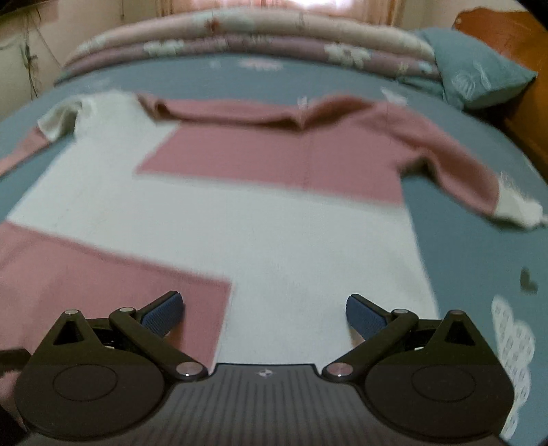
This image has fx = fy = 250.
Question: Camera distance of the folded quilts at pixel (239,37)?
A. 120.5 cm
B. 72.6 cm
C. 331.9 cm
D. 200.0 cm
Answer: B

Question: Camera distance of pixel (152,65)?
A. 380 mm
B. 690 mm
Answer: B

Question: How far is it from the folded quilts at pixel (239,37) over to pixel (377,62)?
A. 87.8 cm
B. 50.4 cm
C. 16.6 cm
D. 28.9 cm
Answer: B

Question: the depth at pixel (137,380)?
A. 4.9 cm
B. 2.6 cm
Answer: A

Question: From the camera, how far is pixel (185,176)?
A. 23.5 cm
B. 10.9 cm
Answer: A

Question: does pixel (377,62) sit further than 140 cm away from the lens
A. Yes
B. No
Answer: B

